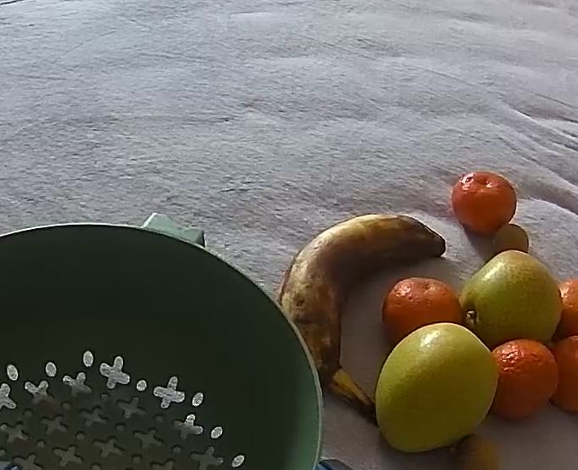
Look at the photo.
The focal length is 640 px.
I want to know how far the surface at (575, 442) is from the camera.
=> 0.334 m
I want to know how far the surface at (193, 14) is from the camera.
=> 0.658 m
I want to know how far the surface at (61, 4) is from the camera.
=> 0.656 m
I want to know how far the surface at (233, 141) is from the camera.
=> 0.484 m
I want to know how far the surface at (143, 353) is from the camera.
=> 0.315 m
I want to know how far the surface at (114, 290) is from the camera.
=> 0.304 m
